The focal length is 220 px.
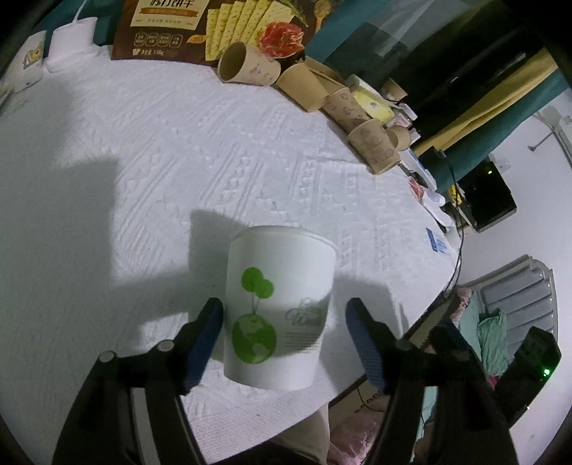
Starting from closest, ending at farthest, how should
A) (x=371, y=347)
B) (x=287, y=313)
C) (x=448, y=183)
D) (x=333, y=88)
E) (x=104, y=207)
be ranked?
(x=371, y=347)
(x=287, y=313)
(x=104, y=207)
(x=333, y=88)
(x=448, y=183)

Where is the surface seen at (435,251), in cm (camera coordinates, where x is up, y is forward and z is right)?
(-1.7, 38.2, 32.0)

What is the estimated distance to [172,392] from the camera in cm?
5.1

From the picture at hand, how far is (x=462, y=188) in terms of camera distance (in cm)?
127.2

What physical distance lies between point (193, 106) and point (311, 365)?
0.281 meters

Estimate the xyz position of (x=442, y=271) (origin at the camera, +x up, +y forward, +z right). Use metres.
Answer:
(-0.059, 0.374, 0.338)

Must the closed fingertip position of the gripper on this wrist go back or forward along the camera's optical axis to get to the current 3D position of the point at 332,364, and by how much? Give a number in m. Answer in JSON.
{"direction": "forward", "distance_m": 0.038}

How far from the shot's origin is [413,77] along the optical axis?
2.454 ft

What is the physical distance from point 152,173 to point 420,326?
5.708ft

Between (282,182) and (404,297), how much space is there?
21.8cm

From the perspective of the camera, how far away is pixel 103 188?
0.126 m

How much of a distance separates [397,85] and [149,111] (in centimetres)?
63.8

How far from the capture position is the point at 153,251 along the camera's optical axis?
5.25 inches

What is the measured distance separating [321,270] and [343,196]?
192mm

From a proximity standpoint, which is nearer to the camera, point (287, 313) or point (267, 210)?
point (287, 313)

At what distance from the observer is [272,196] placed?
0.212 metres

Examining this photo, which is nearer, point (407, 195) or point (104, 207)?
point (104, 207)

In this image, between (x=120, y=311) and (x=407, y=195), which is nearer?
(x=120, y=311)

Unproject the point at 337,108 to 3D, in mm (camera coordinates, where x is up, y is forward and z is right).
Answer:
(250, 342, 101)

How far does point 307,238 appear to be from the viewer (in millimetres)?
108

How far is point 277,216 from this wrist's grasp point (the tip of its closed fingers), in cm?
9.5

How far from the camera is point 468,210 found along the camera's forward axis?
118.9 centimetres

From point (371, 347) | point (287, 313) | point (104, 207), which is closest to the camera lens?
point (371, 347)

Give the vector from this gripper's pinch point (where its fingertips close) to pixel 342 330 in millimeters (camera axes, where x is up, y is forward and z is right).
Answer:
(-46, 58, 56)

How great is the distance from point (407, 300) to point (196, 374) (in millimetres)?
284

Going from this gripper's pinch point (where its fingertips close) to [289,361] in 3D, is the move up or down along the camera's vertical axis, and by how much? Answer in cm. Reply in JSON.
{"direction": "down", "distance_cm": 2.1}

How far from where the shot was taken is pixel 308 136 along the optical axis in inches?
11.85
